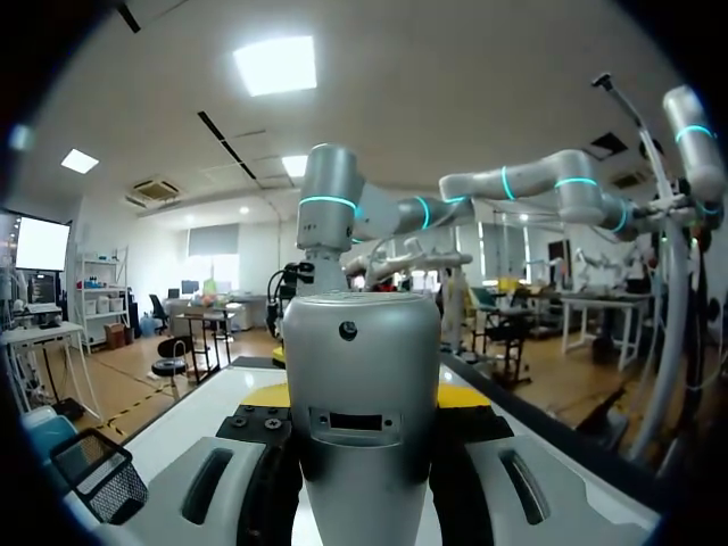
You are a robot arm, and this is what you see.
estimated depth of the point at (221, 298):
198.1 cm
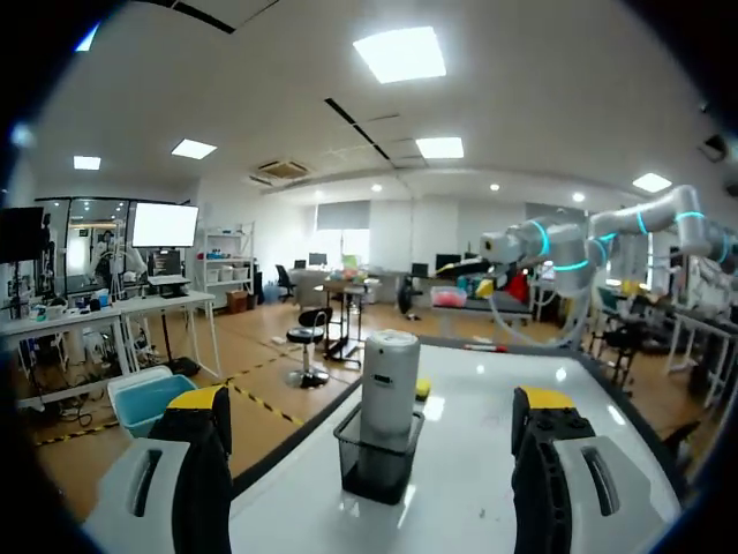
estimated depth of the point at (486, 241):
52.5 cm
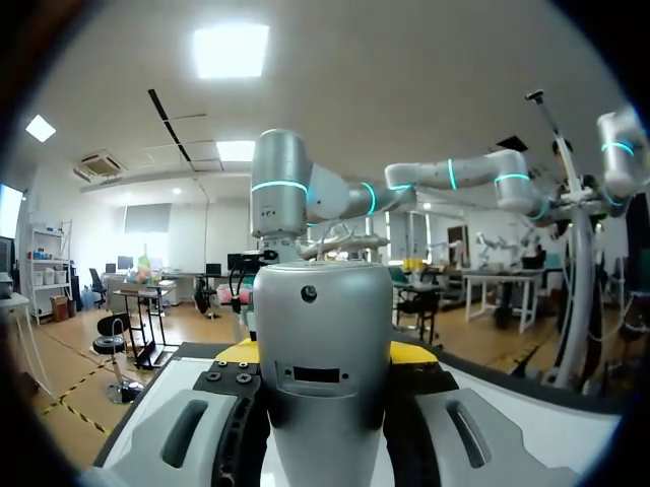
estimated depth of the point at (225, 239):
421.8 cm
